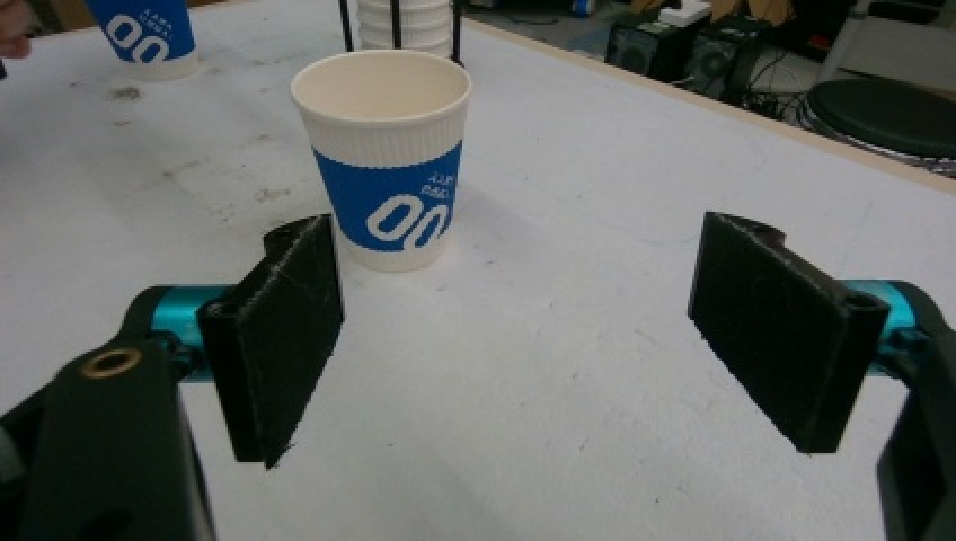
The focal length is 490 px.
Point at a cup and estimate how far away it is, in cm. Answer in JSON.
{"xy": [379, 100], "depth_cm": 25.1}
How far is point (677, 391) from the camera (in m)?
0.21
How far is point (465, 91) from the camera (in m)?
0.22
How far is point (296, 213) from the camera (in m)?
0.29
